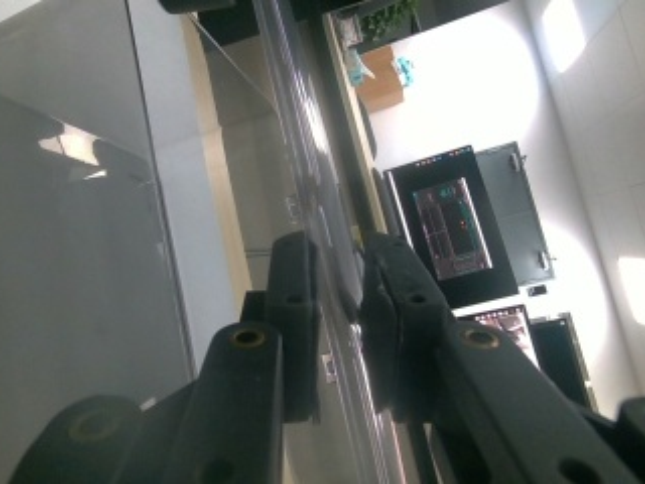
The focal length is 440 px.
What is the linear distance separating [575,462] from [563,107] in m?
4.549

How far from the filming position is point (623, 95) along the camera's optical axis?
10.475 ft

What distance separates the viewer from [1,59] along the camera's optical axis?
0.149 m

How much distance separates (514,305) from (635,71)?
7.881 feet

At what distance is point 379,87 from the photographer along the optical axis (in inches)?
159.67

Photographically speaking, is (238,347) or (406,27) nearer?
(238,347)

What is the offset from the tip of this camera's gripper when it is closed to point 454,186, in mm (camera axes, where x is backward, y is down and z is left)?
(-1623, -222, -509)

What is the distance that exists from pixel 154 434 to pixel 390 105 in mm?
4400

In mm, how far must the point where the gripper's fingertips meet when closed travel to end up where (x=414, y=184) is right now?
1722

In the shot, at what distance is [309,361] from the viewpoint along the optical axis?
75 millimetres

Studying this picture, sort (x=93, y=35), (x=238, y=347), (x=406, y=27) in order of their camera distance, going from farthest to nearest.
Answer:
(x=406, y=27)
(x=93, y=35)
(x=238, y=347)

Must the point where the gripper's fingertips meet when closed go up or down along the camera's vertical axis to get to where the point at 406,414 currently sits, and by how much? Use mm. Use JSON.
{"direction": "down", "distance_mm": 24}

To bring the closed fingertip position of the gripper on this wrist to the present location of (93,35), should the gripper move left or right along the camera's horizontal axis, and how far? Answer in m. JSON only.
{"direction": "left", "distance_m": 0.078}

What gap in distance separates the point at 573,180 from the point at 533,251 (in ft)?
2.325

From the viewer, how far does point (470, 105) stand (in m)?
4.049

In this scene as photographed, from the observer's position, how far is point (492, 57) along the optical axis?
159.52 inches

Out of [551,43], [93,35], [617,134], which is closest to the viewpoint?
[93,35]

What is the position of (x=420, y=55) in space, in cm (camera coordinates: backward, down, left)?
(-414.1, -174.7, -90.9)

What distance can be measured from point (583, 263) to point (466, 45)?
7.240 ft

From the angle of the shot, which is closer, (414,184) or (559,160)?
(414,184)

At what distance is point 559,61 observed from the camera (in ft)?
12.512

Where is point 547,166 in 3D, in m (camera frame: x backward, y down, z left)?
(-3.944, -0.665, -1.969)

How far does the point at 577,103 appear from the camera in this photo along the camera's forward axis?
3.721 m

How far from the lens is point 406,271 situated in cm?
8.5

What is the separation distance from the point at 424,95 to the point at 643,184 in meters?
1.874

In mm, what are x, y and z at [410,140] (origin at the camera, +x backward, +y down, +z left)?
(-4132, -950, -810)
